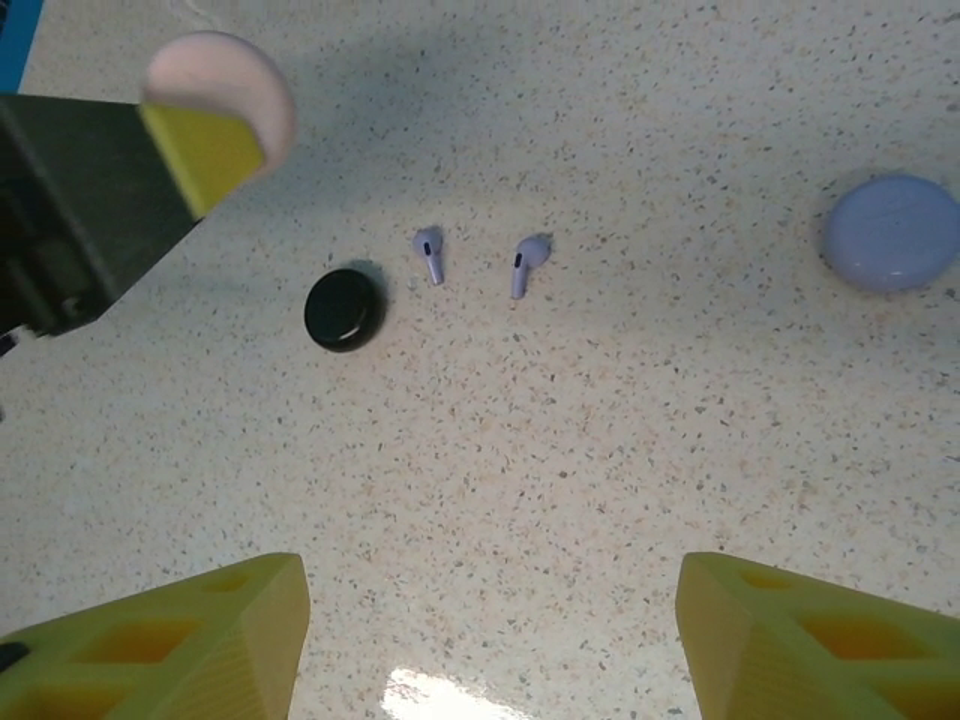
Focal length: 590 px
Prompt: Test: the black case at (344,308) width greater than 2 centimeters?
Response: yes

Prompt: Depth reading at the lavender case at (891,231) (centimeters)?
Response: 23.5 centimeters

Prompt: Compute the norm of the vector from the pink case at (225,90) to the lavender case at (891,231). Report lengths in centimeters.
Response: 25.9 centimeters

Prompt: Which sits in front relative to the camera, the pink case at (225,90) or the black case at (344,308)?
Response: the pink case

